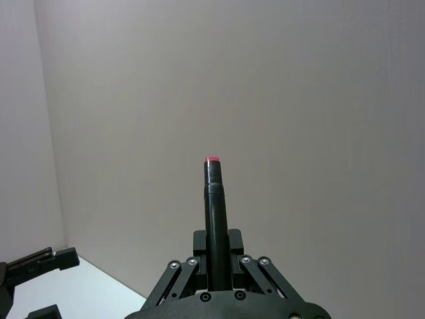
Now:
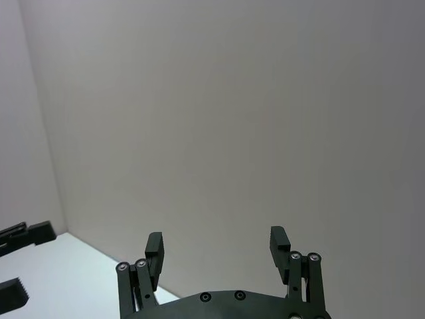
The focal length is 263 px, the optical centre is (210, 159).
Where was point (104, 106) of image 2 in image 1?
[118, 132]
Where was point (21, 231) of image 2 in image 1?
[48, 257]
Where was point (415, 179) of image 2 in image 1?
[409, 229]
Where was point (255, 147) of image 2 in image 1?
[266, 187]
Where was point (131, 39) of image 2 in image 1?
[151, 76]
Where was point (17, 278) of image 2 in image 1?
[55, 305]
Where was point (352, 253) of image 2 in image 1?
[353, 290]
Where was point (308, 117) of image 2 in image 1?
[316, 167]
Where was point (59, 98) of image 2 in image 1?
[71, 119]
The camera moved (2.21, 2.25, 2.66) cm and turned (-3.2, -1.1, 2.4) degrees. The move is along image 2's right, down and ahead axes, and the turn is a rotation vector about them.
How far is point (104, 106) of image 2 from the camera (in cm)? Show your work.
In image 1: (118, 132)
Lens distortion: small
With the camera's turn undone = (118, 132) rotated by (3.2, 1.1, -2.4) degrees = (122, 121)
Disparity in x = 122 − 104 = 18 px
Pixels from centre = 122 − 210 = -88 px
Depth = (focal length × move right − pixels from centre × move ahead) ÷ disparity = (263 × 2.21 − (-88) × 2.66) ÷ 18 = (581.23 − (-234.08)) ÷ 18 = 815.31 ÷ 18 = 45.3 cm
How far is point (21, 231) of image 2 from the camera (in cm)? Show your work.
In image 1: (48, 257)
Lens distortion: small
With the camera's turn undone = (48, 257) rotated by (3.2, 1.1, -2.4) degrees = (62, 246)
Disparity in x = 62 − 21 = 41 px
Pixels from centre = 62 − 210 = -148 px
Depth = (focal length × move right − pixels from centre × move ahead) ÷ disparity = (263 × 2.21 − (-148) × 2.66) ÷ 41 = (581.23 − (-393.68)) ÷ 41 = 974.91 ÷ 41 = 23.8 cm
